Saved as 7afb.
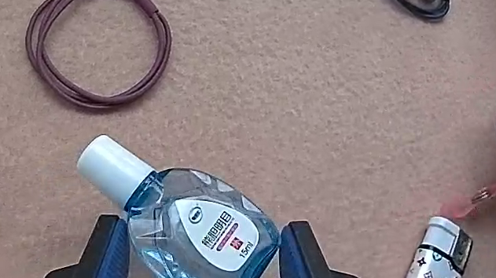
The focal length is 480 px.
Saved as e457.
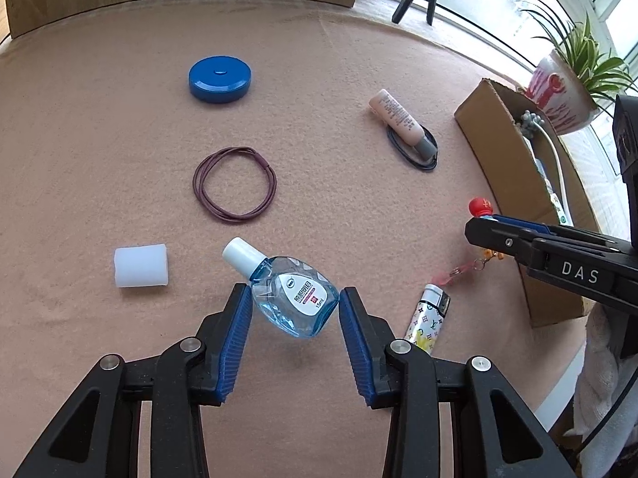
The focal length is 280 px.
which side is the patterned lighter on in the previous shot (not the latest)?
Right
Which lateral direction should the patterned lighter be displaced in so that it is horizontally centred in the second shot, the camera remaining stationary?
Left
